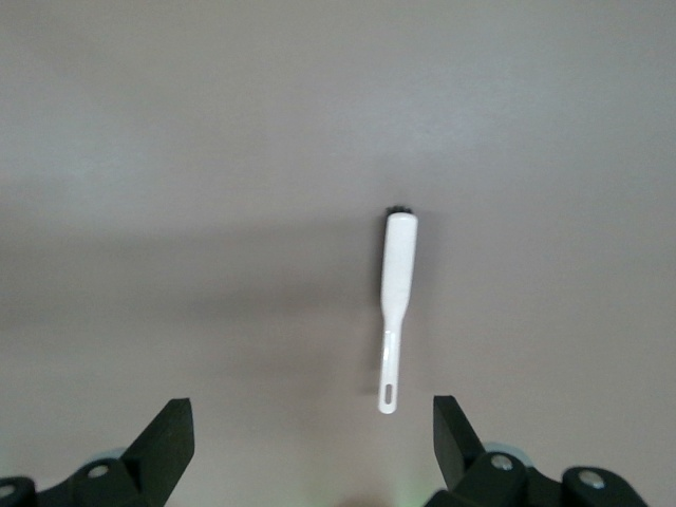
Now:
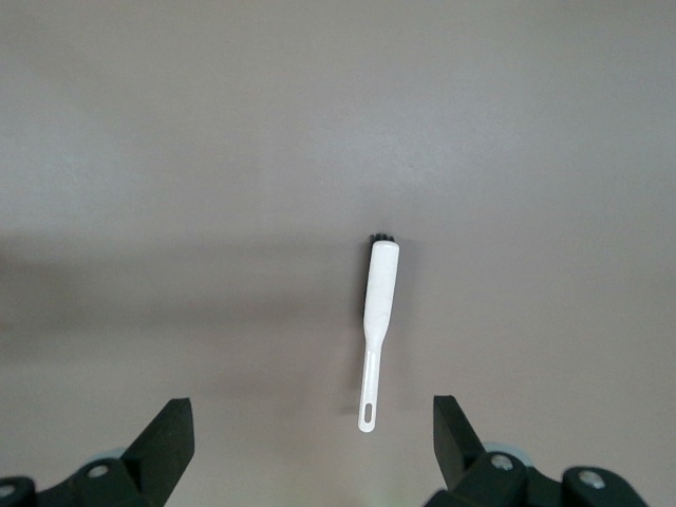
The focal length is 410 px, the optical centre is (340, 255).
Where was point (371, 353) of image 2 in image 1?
[390, 332]
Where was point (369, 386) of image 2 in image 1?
[388, 366]
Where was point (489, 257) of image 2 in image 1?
[516, 227]
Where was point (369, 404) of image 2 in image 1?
[389, 384]
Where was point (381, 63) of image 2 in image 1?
[392, 19]
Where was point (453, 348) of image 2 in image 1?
[478, 325]
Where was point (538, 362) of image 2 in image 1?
[571, 339]
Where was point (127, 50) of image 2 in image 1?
[125, 22]
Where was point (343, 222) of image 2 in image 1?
[357, 195]
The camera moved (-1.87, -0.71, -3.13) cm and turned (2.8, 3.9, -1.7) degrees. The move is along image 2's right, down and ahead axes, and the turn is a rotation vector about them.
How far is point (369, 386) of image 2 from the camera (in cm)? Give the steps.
Same point in image 1: (388, 366)
Lens distortion: small
Without the rotation = (388, 366) rotated by (-2.8, -3.9, 1.7) degrees = (357, 388)
Shift in x = 357 - 369 = -12 px
Pixels from centre = 357 - 340 = 17 px
Depth = (focal length * move right - pixels from centre * move ahead) / shift = (410 * (-1.87) - 17 * (-3.13)) / (-12) = (-766.7 - (-53.21)) / (-12) = -713.49 / (-12) = 59.5 cm
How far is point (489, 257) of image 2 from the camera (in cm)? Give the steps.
Same point in image 1: (516, 227)
Lens distortion: small
Without the rotation = (516, 227) rotated by (-2.8, -3.9, 1.7) degrees = (484, 252)
Shift in x = 484 - 489 = -5 px, too small to triangulate
Depth: about 63.3 cm
